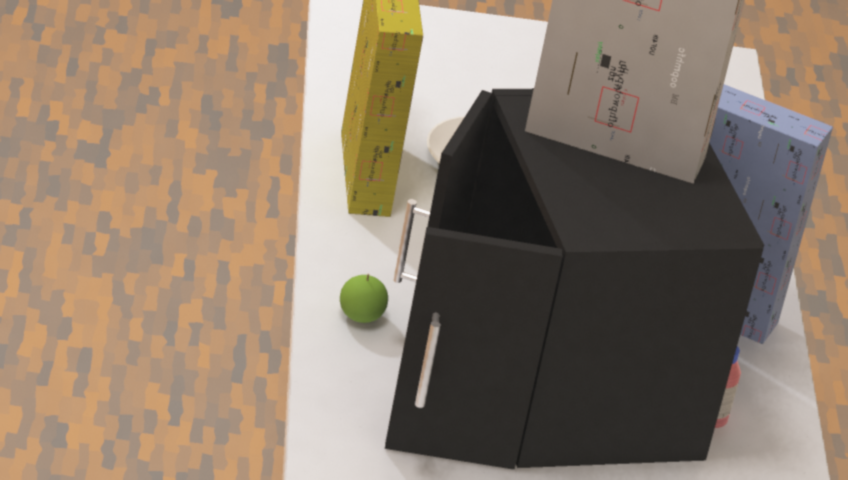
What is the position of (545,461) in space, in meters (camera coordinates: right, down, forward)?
(0.144, 0.262, 3.598)

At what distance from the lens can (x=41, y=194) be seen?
5.440m

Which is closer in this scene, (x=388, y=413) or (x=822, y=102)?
(x=388, y=413)

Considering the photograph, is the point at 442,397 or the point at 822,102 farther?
the point at 822,102

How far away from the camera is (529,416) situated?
3548 mm

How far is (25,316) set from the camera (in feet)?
16.892

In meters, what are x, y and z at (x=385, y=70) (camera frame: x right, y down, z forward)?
(-0.048, -0.213, 3.833)

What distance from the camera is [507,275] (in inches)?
134.82

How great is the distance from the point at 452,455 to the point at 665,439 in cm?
25.8

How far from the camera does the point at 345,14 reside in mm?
4360

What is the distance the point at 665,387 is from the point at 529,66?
2.858 feet

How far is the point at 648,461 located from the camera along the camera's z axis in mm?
3638

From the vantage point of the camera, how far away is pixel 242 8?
6.054 m

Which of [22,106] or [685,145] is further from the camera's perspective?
[22,106]

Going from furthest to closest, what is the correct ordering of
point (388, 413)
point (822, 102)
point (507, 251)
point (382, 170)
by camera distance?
point (822, 102), point (382, 170), point (388, 413), point (507, 251)

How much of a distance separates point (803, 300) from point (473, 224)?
188.8 centimetres

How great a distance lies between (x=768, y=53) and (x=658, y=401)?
8.992ft

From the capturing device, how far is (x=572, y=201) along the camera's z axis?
3.494 metres

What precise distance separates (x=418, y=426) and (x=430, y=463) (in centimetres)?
5.0

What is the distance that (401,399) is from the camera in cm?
353.6

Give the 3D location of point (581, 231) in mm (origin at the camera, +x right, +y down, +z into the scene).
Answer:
(178, -10, 3448)

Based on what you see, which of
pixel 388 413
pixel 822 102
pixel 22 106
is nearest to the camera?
pixel 388 413

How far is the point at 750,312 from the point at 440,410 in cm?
51.4
